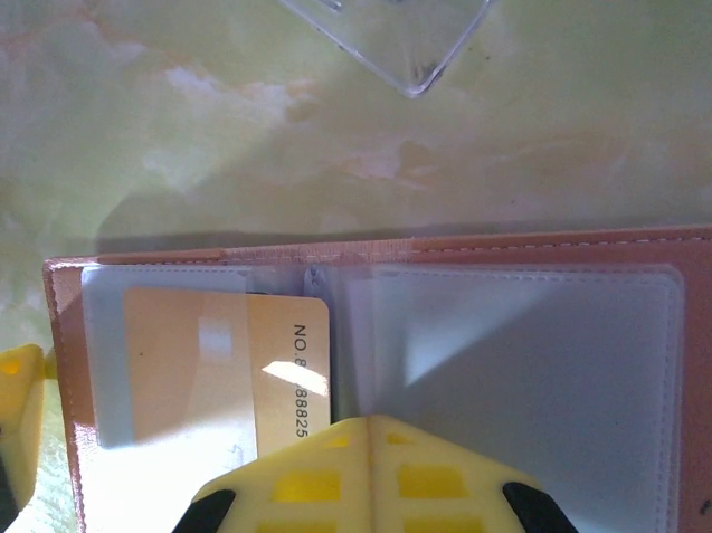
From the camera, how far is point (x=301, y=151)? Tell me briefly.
Point (x=301, y=151) sits about 9.9 centimetres away.
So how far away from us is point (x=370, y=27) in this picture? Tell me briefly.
Roughly 9.2 centimetres from the viewpoint.
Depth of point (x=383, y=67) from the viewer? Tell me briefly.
The camera is 9.2 centimetres from point (x=383, y=67).
